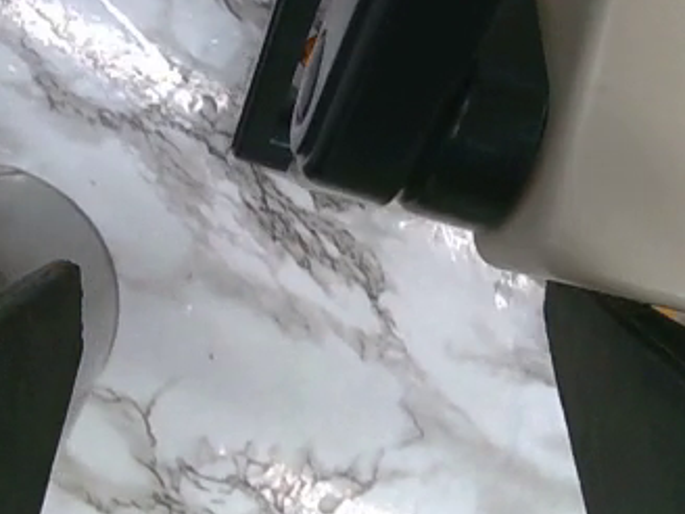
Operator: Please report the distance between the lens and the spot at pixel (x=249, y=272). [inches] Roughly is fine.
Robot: The depth is 13in.
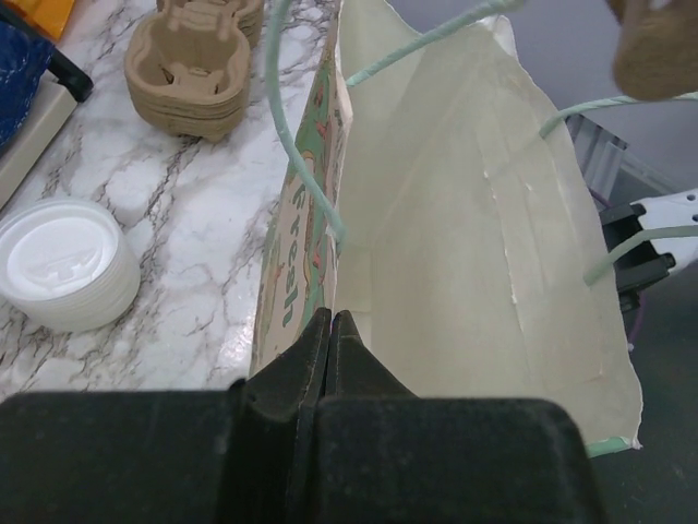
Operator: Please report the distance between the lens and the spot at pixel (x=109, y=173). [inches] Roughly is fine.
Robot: The depth is 16in.
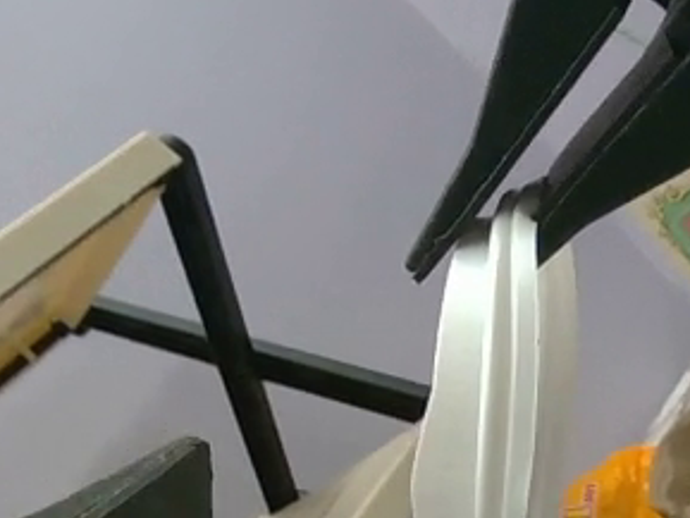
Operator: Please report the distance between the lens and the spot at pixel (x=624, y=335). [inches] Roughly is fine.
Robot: The depth is 35in.
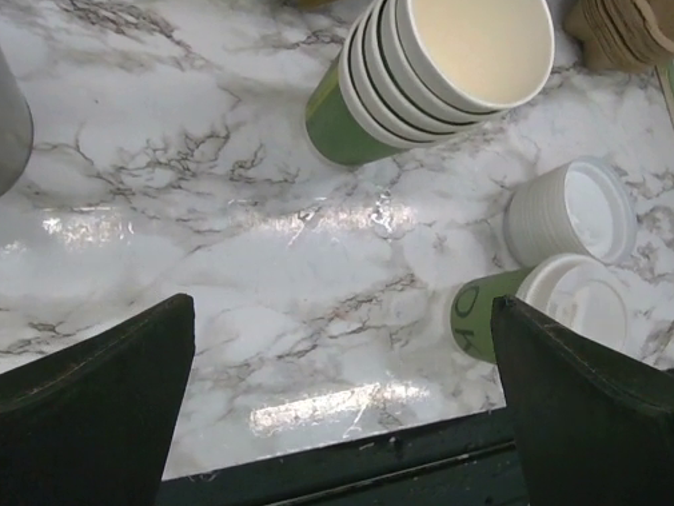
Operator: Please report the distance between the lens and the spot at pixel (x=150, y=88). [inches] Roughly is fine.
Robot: The depth is 14in.
